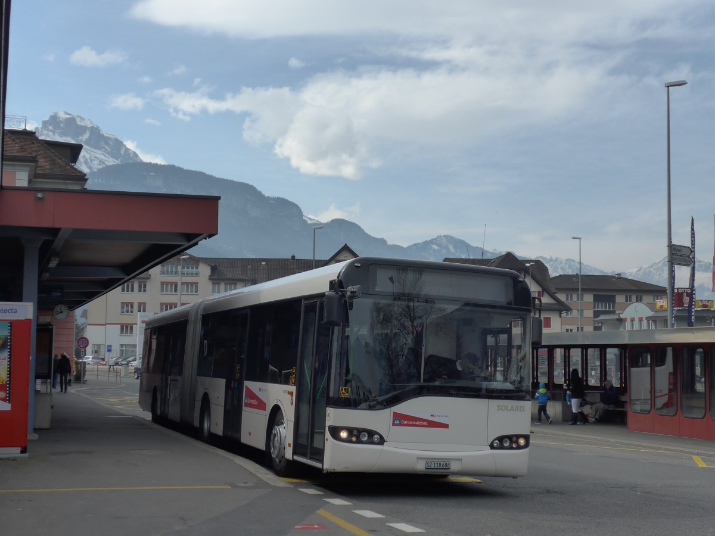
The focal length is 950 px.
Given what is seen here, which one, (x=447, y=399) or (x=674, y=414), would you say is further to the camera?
(x=674, y=414)

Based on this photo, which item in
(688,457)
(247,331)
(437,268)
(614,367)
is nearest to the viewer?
(437,268)

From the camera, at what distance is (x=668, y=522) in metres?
9.78

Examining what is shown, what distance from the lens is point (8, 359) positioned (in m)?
13.7

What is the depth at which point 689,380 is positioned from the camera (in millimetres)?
23406

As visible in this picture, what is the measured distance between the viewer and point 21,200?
50.2 feet

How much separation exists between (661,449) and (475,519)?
1227 centimetres

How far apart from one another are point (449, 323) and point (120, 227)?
667 cm

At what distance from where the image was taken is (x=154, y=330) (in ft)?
79.6

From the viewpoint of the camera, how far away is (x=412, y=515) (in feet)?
32.1

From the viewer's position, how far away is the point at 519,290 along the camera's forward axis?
11.9m

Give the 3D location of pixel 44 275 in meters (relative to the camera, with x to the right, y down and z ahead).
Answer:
(-7.85, 0.19, 23.91)

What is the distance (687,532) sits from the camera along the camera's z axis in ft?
30.2

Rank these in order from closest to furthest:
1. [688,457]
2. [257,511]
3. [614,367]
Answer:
[257,511]
[688,457]
[614,367]

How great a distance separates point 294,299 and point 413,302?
2.23 meters

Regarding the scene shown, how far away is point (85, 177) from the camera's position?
160ft

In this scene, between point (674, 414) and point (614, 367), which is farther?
point (614, 367)

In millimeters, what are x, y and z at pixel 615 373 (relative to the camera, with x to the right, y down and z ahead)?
(8042, 3282, 29703)

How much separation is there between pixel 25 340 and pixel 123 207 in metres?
2.96

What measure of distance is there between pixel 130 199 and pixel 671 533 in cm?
1012

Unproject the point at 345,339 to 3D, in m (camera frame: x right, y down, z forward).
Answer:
(-0.13, 0.83, 10.96)

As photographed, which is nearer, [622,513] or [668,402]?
[622,513]

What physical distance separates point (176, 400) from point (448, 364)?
35.7 feet
